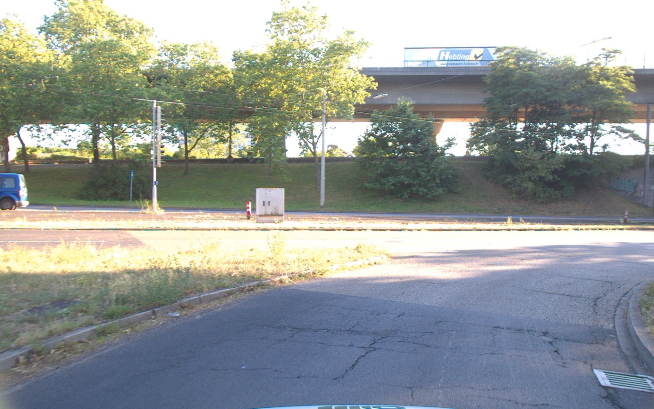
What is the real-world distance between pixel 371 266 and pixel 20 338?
334 inches

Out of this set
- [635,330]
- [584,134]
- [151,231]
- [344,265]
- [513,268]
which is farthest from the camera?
[584,134]

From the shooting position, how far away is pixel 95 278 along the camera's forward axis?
8.28 meters

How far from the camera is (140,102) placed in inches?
1725

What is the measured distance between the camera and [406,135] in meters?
51.1

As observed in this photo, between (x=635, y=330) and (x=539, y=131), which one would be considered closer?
(x=635, y=330)

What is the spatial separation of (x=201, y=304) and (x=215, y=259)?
11.7 feet

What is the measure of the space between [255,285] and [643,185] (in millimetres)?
58855

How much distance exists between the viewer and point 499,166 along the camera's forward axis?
56.1m

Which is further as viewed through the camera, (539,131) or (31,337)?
(539,131)

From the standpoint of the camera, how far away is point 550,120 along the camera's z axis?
54.3 meters

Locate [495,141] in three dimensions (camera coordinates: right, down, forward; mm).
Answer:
(16264, -5675, 54892)

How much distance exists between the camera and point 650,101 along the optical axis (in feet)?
212

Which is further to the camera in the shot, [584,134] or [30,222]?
[584,134]

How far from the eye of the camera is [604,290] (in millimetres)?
10381

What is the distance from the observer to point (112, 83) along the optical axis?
45452 millimetres

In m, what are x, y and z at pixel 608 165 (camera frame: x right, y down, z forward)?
(26.24, -3.20, 52.16)

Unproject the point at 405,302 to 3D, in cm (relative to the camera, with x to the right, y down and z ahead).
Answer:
(112, 148, 839)

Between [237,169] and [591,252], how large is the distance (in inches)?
1944

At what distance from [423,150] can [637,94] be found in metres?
31.1

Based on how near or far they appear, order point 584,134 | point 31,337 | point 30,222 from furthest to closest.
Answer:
point 584,134 > point 30,222 > point 31,337

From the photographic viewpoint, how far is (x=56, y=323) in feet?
18.9

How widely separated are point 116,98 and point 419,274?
3750 cm
